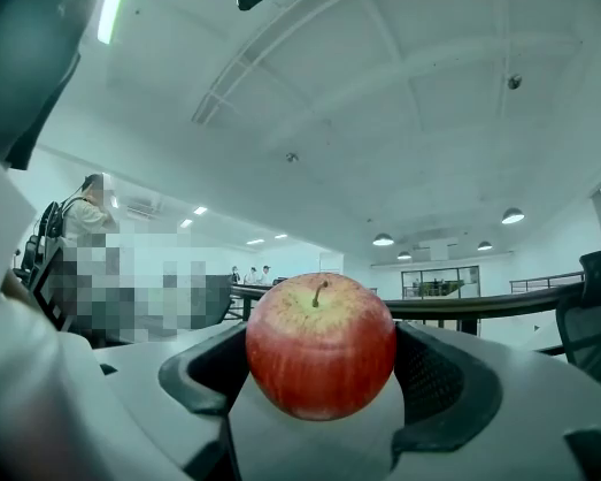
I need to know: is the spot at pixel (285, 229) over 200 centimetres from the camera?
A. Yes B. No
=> A.
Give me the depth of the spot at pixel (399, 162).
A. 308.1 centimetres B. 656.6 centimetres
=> A.
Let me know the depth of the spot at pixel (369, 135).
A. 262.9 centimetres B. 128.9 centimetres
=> A.
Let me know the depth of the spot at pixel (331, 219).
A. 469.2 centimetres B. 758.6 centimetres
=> A.
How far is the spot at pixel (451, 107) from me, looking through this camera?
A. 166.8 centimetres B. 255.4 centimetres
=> A.
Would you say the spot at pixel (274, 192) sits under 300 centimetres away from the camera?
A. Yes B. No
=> B.
